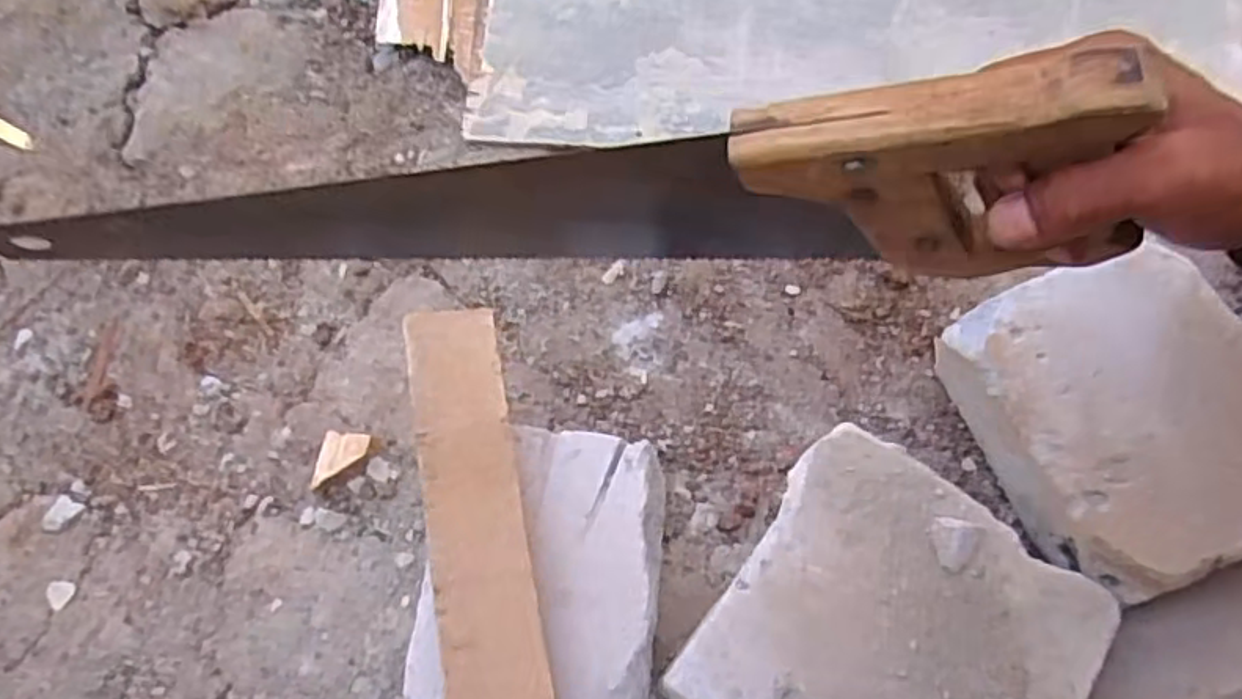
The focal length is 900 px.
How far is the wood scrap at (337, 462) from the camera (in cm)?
63.2
